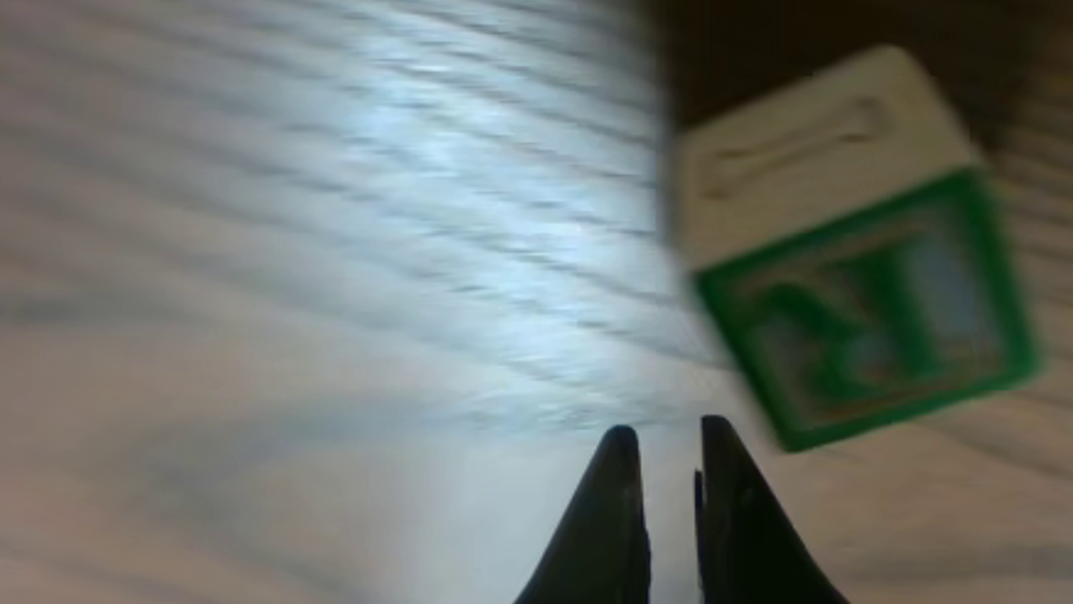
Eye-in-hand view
Question: Where along the depth axis is the green-faced cube, counting from the camera, in inches? Format: JSON
Answer: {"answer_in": 3.0}

Question: Judging by the image, how wide do you think the green-faced cube is, in inches? Format: JSON
Answer: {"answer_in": 1.1}

